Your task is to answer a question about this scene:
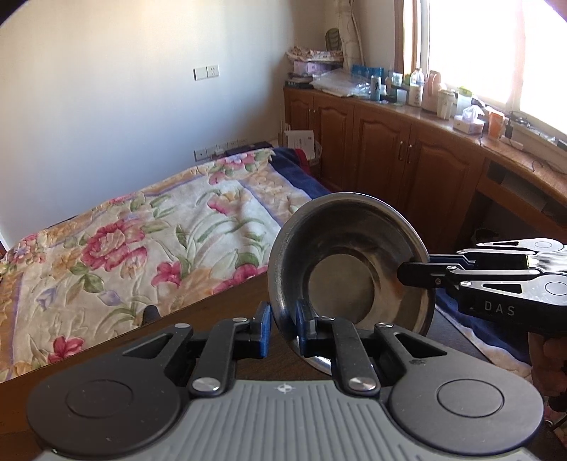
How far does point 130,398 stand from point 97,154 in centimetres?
189.2

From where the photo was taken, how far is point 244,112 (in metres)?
1.743

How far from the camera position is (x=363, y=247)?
204mm

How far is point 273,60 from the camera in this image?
1.584 meters

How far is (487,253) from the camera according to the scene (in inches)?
6.60

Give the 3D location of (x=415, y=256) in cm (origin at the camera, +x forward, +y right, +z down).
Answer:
(18.4, 9.8, 0.9)

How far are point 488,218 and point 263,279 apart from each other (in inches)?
46.00

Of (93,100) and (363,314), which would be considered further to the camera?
(93,100)

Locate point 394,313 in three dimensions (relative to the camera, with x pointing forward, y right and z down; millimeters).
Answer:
(190, 86, 53)

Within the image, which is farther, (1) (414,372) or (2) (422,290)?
(2) (422,290)

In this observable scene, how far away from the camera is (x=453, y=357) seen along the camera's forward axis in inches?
2.52

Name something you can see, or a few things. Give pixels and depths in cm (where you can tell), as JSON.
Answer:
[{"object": "dark wooden table", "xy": [213, 319]}, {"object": "floral blanket", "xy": [142, 231], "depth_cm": 80.9}, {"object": "stainless steel bowl", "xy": [340, 273], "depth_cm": 20.6}]

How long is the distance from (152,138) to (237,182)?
0.987 metres

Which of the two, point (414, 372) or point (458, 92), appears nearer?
point (414, 372)

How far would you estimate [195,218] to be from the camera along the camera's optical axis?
33.38 inches

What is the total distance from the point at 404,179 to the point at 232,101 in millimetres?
1281

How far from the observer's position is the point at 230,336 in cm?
8.7

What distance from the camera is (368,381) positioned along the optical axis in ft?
0.195
